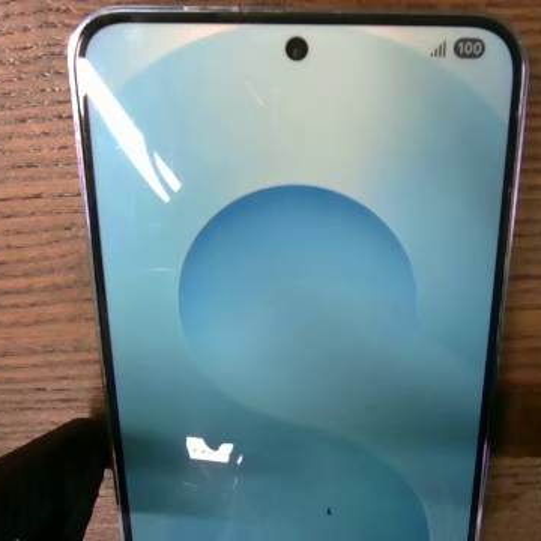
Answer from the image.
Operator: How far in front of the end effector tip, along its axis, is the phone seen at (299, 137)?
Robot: about 0.008 metres
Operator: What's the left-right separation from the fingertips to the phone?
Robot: left 0.006 metres
